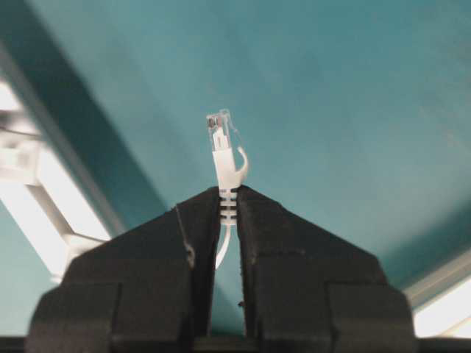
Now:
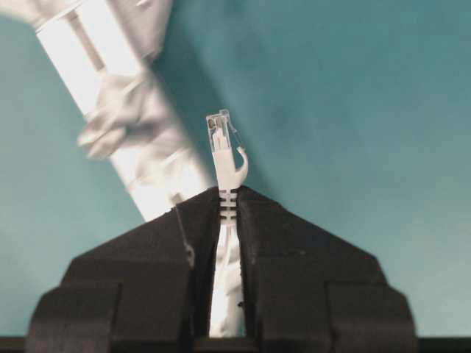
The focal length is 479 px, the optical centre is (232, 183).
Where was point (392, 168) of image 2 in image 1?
[184, 12]
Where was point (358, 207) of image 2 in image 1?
[152, 52]
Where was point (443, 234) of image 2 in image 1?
[237, 80]
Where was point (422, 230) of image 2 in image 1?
[216, 75]
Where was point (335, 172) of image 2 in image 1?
[127, 15]
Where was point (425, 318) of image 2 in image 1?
hidden
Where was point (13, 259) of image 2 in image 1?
out of view
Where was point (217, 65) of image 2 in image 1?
out of view
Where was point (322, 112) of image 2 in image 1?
out of view
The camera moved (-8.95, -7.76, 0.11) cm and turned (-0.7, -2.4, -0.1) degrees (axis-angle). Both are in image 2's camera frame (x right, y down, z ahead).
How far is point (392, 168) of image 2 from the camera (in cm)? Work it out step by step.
Match in image 1: (184, 12)
Lens distortion: small
Without the rotation = (184, 12) rotated by (0.7, 2.4, 0.1) degrees = (204, 6)
Disparity in x = 204 − 392 = -188 px
Pixels from centre = 204 − 232 = -28 px
Depth = (focal length × move right − pixels from centre × move ahead) / disparity = (479 × (-8.95) − (-28) × 0.11) / (-188) = (-4287.05 − (-3.08)) / (-188) = -4283.97 / (-188) = 22.8 cm
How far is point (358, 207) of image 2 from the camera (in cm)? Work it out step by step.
Match in image 1: (152, 52)
Lens distortion: small
Without the rotation = (152, 52) rotated by (0.7, 2.4, 0.1) degrees = (172, 46)
Disparity in x = 172 − 358 = -186 px
Pixels from centre = 172 − 232 = -60 px
Depth = (focal length × move right − pixels from centre × move ahead) / disparity = (479 × (-8.95) − (-60) × 0.11) / (-186) = (-4287.05 − (-6.6)) / (-186) = -4280.45 / (-186) = 23.0 cm
